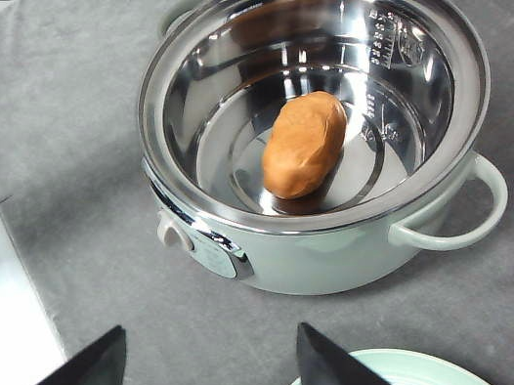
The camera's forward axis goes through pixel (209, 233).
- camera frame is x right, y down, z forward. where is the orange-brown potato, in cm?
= (6.8, -6.0, 32.5)
